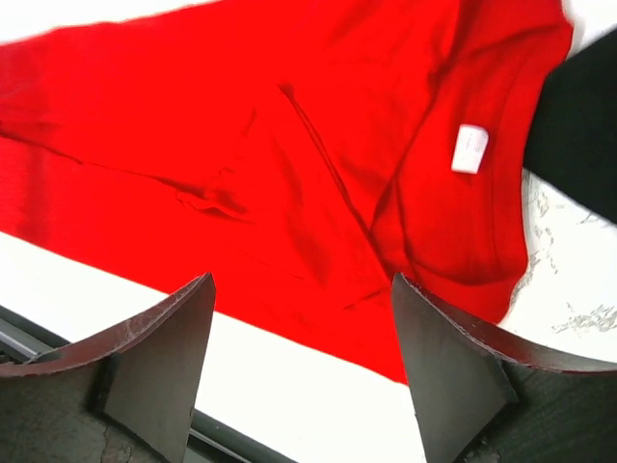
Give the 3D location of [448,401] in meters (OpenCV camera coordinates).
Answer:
(0.034, 0.041, 0.090)

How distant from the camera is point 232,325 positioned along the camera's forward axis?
0.31 meters

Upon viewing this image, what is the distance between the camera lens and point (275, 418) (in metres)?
0.29

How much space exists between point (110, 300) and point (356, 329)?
26.7 cm

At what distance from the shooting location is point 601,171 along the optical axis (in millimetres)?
195

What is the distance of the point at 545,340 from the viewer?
21.1 centimetres

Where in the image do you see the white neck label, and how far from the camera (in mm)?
(469, 149), 216 mm

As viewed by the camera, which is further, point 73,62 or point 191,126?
point 73,62

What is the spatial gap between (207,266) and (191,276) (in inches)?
0.86

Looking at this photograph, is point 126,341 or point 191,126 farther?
point 191,126

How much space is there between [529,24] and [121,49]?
1.168ft

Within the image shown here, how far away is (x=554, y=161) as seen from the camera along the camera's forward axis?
8.10 inches

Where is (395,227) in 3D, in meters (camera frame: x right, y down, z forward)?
(0.058, -0.003, 0.244)

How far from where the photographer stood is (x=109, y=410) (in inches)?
2.75

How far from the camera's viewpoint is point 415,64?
23.6 centimetres

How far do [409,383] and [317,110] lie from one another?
198 millimetres

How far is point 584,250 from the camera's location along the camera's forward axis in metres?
0.20
